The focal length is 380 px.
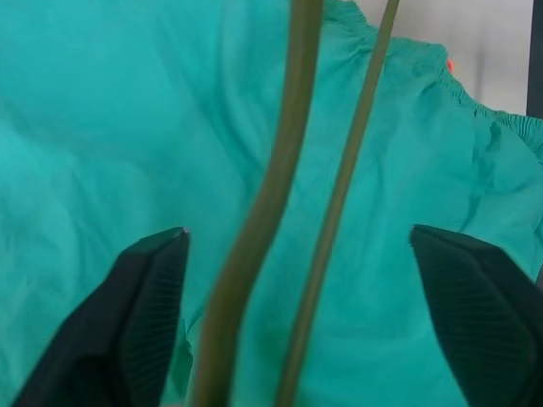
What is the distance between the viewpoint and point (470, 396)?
7.6 centimetres

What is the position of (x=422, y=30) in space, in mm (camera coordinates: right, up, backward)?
(140, 161, -346)

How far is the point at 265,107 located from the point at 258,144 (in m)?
0.03

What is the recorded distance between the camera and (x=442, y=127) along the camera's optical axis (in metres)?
0.23

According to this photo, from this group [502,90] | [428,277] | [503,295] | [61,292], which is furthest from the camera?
[502,90]

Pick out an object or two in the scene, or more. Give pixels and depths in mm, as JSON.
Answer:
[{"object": "shorts", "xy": [81, 117], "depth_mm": 195}]

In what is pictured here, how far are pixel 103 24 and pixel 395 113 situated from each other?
18.9 cm

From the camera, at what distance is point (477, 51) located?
0.35 m

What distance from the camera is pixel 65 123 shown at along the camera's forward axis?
0.19m

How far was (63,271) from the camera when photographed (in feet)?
0.51

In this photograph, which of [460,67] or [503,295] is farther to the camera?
[460,67]

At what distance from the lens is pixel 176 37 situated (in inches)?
9.36

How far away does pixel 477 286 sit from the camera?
7.3 cm

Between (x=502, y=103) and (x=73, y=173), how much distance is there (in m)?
0.33

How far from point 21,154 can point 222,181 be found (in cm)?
9.5

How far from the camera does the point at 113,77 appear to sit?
8.42 inches

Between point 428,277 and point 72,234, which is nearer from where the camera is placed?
point 428,277

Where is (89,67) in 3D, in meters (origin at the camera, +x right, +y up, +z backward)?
(-0.105, 0.079, -0.214)
